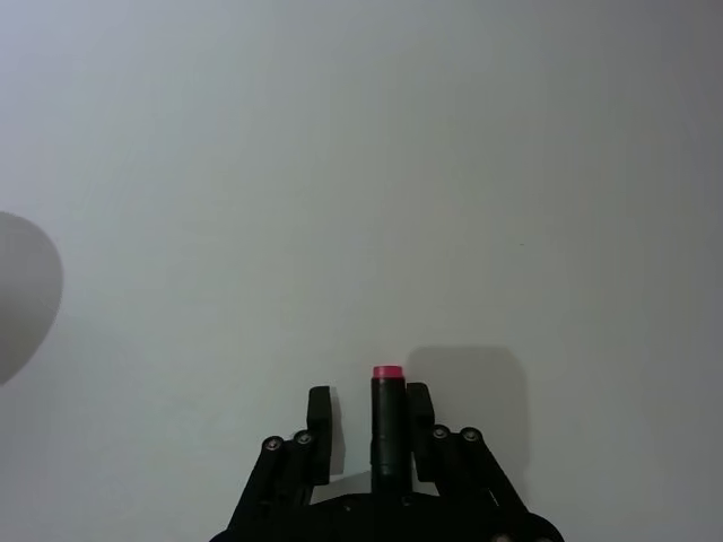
Estimate depth: the surface at (0, 174). No need to be exact. Write numbers in words.
One hundred eighty-three millimetres.
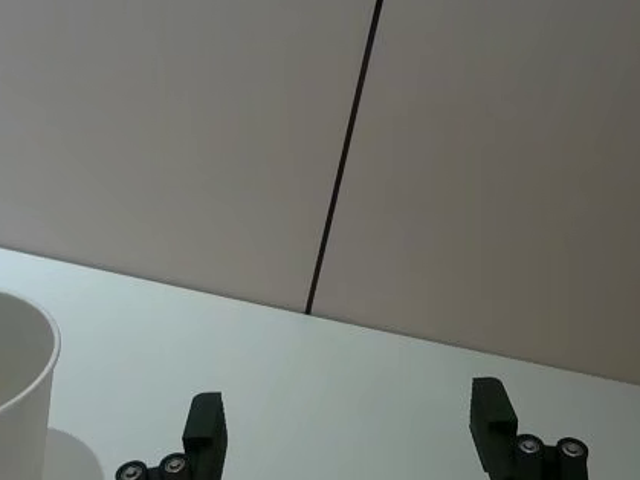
Estimate depth: the surface at (19, 433). No need to be exact. Write numbers in words.
Three hundred millimetres.
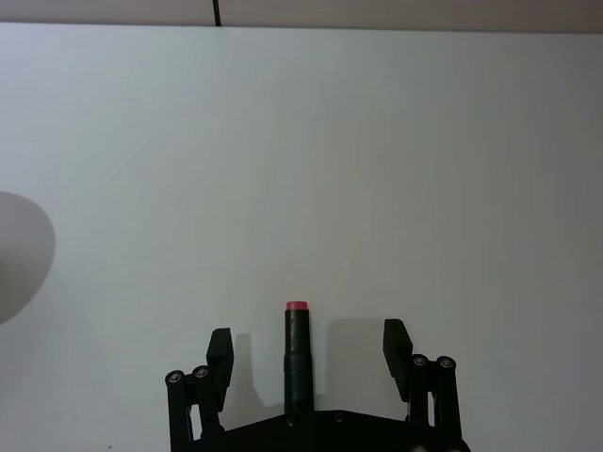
Estimate depth: the surface at (519, 143). No need to be exact. Write numbers in words.
Three hundred twenty-eight millimetres.
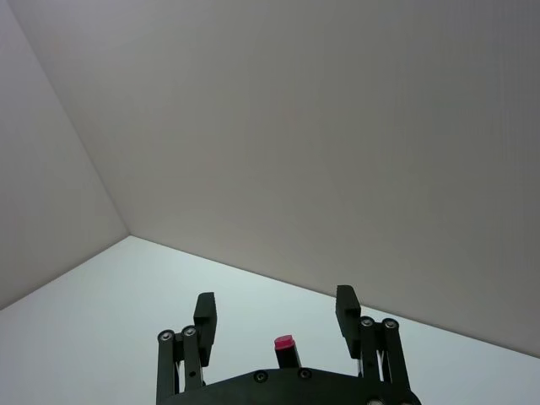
Estimate depth: the surface at (385, 149). No need to be exact. Write numbers in words.
Three hundred thirty-four millimetres.
